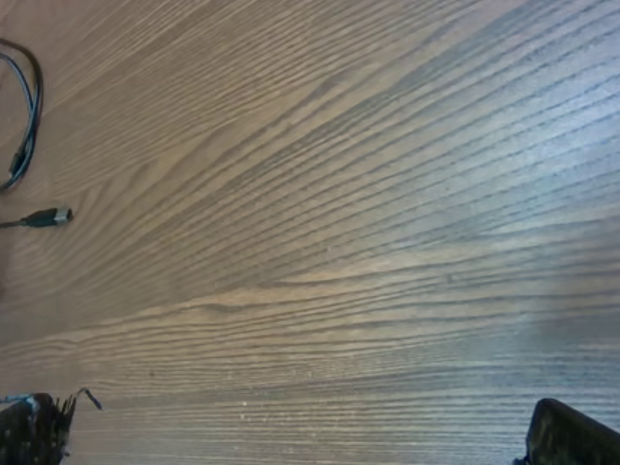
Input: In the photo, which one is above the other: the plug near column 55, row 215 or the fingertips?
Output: the plug near column 55, row 215
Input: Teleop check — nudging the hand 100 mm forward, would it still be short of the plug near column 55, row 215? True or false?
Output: true
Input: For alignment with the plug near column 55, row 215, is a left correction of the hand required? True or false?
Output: true
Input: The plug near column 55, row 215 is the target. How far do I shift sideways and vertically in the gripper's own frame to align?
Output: left 239 mm, down 85 mm
